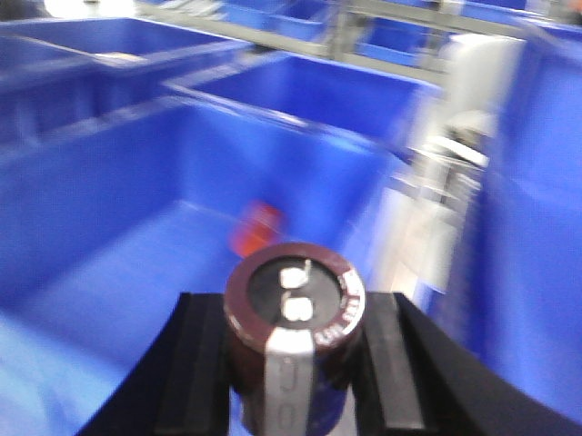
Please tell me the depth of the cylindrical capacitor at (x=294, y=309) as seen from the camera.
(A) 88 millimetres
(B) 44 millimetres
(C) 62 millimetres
A

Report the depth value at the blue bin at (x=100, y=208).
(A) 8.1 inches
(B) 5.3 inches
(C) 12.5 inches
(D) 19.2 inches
D

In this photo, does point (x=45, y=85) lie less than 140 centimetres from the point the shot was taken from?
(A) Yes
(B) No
A

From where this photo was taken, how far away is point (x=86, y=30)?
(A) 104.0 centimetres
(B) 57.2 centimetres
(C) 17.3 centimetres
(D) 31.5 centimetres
A

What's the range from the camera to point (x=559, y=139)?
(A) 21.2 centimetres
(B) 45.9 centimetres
B

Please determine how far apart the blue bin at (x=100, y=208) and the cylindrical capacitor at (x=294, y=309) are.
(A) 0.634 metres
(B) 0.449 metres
B

